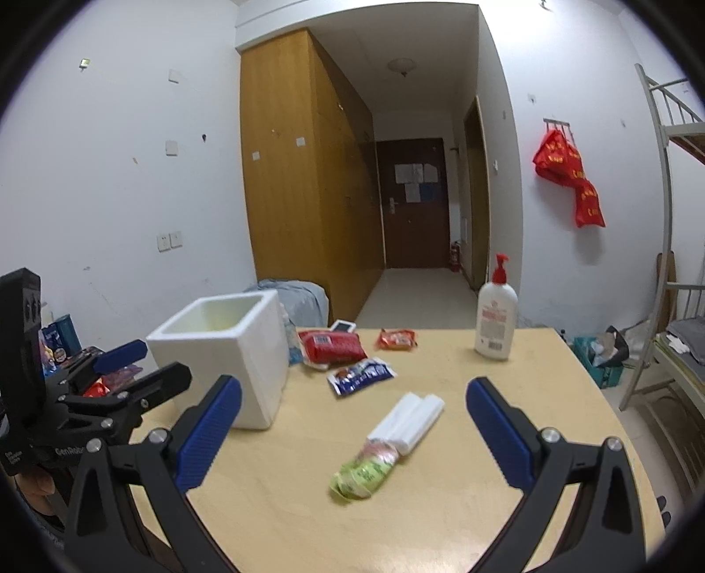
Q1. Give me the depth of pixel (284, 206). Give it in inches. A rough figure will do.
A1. 68 inches

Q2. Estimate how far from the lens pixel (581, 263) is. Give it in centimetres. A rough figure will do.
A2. 124 centimetres

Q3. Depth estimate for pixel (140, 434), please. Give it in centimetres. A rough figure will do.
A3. 31 centimetres

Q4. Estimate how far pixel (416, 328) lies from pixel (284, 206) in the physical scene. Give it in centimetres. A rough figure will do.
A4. 145 centimetres

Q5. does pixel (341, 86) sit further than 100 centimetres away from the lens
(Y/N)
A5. Y

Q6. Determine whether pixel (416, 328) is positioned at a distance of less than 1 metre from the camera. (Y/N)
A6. N

